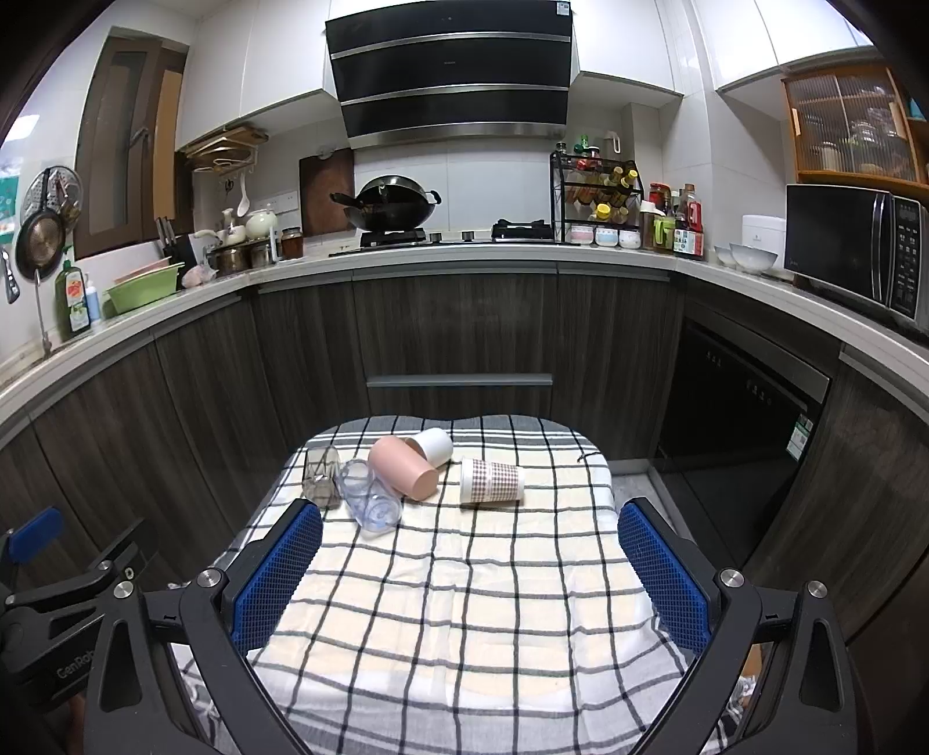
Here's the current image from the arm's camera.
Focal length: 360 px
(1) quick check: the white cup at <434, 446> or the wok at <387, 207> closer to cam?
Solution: white cup
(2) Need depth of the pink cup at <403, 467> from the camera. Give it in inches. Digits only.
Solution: 21.0
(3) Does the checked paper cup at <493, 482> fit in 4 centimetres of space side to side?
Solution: no
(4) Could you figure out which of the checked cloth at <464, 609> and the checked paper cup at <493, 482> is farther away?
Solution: checked paper cup
